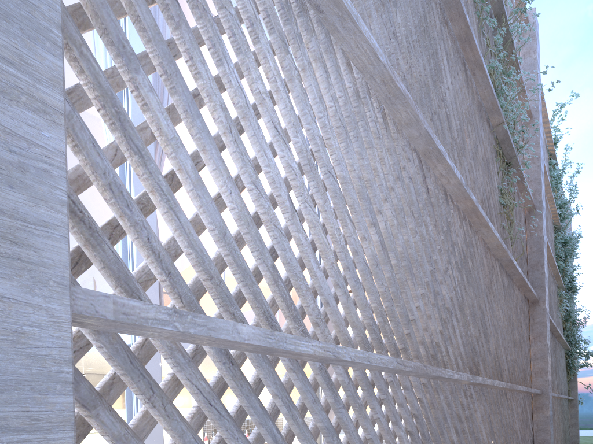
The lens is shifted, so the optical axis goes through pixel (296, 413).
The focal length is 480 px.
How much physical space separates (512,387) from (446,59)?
1.67 meters

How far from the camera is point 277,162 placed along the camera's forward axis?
5.55 m

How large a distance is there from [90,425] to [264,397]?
428 cm

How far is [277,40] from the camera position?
99cm

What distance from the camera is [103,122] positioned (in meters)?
3.16

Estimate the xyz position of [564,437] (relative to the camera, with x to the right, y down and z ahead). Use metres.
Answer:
(3.96, 0.36, 7.04)

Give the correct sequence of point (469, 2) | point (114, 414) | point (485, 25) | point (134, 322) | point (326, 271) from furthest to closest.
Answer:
point (485, 25) > point (469, 2) > point (326, 271) > point (114, 414) > point (134, 322)

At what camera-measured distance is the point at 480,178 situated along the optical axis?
2.63m

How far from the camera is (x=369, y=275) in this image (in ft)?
4.35

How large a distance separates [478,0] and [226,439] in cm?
311

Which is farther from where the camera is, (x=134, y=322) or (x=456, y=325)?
(x=456, y=325)

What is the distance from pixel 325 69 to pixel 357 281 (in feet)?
1.64

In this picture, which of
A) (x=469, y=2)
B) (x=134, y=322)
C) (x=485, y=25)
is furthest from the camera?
(x=485, y=25)

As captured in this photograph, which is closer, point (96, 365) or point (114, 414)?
point (114, 414)

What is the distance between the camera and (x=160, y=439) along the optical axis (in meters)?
2.86

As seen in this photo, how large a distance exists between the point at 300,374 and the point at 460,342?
1.36 metres

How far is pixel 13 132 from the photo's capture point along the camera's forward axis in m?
0.40

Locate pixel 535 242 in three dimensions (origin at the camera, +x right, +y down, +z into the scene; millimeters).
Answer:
(2043, -1459, 4064)

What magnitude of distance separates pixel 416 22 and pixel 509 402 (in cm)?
221

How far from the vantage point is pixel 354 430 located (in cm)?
121

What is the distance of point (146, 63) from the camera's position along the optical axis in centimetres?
76

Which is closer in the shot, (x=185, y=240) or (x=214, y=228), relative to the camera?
(x=185, y=240)

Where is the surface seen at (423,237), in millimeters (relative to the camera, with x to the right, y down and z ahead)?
(469, -648, 1758)
